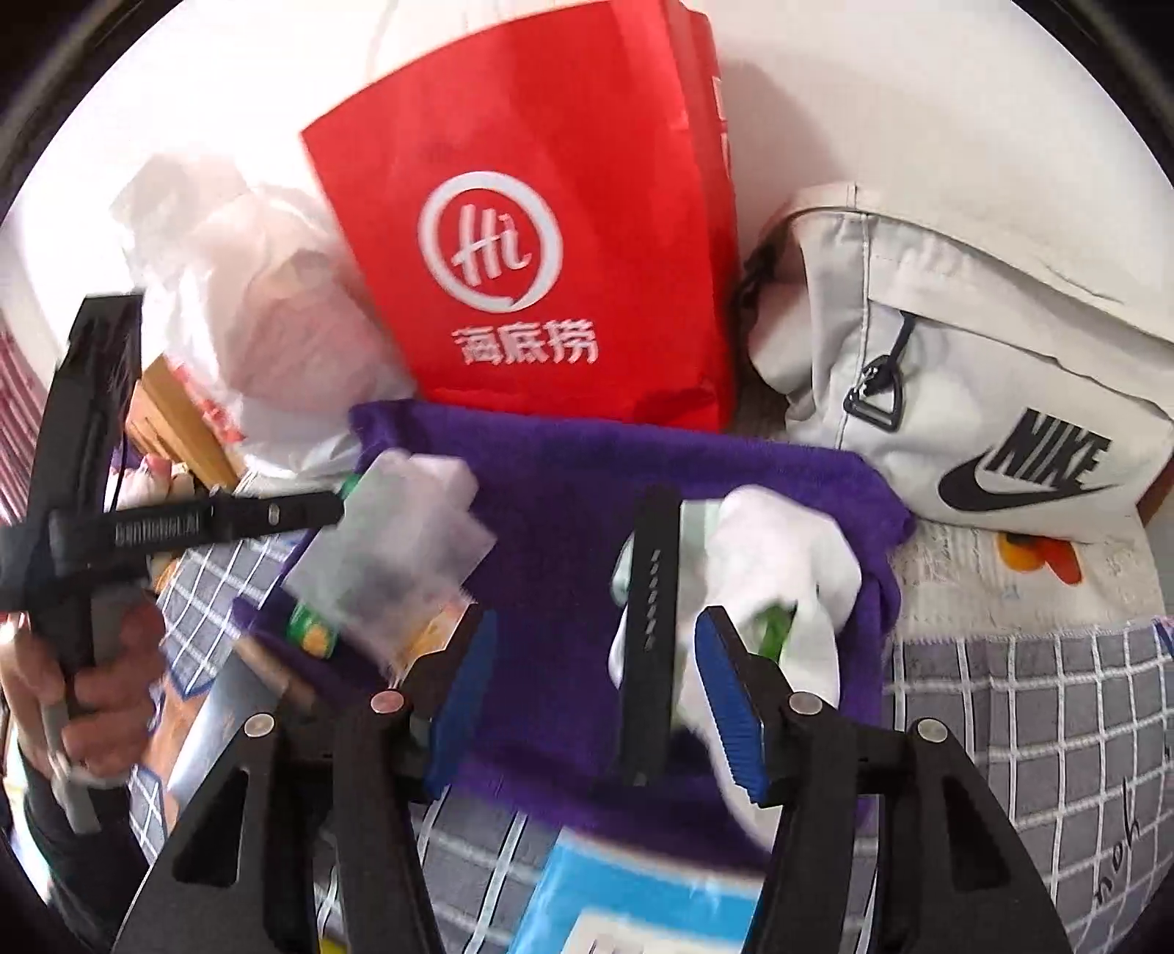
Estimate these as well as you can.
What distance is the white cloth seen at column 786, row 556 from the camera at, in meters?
0.153 m
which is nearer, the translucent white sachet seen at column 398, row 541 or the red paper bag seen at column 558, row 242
the red paper bag
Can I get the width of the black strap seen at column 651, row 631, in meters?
0.021 m
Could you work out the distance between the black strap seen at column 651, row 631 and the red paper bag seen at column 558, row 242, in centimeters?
18.3 cm
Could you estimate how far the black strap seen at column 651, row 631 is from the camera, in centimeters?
17.2 cm
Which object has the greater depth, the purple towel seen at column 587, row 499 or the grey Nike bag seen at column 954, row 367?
the purple towel
